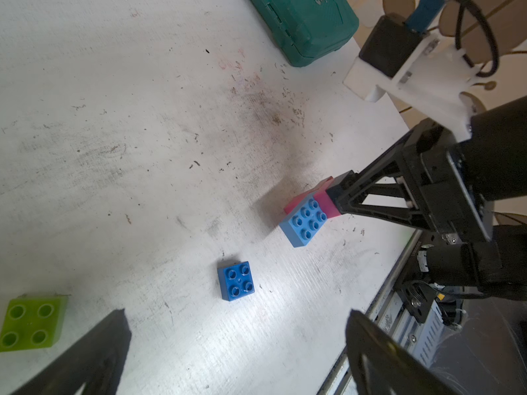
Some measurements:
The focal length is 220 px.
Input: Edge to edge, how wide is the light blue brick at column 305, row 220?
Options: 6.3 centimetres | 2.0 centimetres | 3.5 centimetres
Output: 3.5 centimetres
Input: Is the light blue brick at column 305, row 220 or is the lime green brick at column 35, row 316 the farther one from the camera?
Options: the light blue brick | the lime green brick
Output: the light blue brick
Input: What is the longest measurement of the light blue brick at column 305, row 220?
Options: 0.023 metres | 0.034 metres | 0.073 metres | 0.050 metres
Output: 0.050 metres
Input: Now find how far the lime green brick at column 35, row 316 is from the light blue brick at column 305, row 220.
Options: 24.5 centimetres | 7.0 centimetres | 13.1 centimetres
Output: 24.5 centimetres
